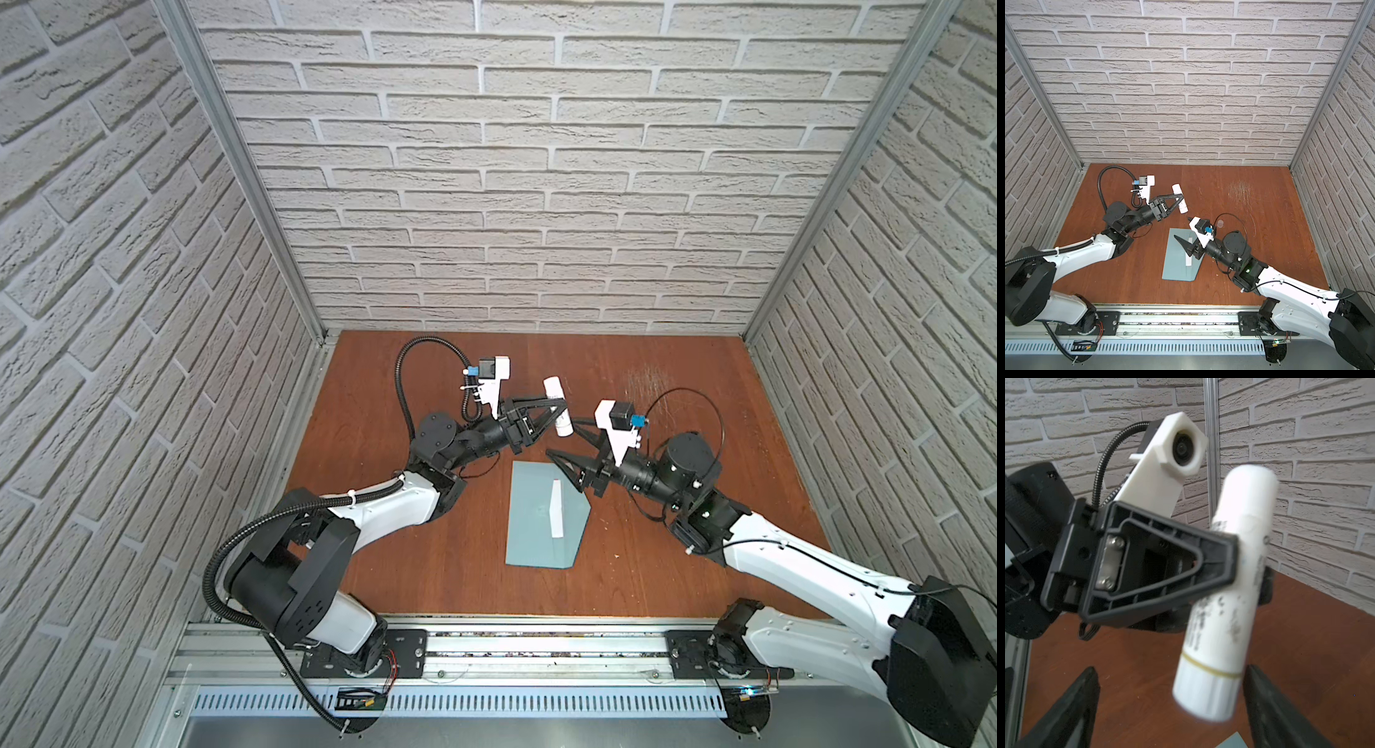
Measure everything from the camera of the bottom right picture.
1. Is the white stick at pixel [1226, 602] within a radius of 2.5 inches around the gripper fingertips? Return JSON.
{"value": true}
